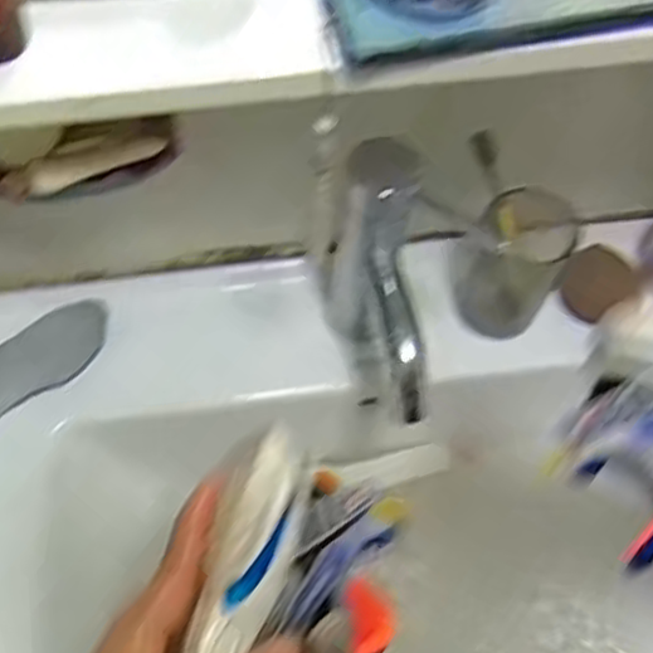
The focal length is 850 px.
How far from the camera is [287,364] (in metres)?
0.696

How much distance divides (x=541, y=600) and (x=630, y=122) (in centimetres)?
40.7

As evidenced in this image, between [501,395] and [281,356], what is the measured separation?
183 millimetres

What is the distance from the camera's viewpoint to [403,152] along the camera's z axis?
1.864 feet

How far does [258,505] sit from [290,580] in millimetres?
36

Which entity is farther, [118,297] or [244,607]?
[118,297]

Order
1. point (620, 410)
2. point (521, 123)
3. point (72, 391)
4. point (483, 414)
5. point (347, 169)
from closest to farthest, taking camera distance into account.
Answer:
point (620, 410) < point (347, 169) < point (72, 391) < point (483, 414) < point (521, 123)

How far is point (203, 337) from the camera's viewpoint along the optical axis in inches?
27.26

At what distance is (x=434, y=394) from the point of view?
28.71 inches

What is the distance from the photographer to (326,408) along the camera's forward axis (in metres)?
0.667

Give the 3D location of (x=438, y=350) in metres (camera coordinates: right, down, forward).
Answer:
(0.090, 0.020, 0.712)

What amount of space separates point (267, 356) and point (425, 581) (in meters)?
0.229

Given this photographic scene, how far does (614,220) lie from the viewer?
753 mm

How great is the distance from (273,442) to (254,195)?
1.230ft

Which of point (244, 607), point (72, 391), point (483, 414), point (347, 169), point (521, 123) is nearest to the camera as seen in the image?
point (244, 607)

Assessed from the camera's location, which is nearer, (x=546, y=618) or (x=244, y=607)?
(x=244, y=607)

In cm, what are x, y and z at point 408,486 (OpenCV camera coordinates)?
(6.9, 13.8, 73.7)

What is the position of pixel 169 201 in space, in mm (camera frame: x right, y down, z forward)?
(-134, -106, 720)

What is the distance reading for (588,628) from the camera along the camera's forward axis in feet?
2.259

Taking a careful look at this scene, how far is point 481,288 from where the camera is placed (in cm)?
67.7

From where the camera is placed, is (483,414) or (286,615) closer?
(286,615)

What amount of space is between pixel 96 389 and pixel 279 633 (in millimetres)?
349

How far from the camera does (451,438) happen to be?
2.430 ft
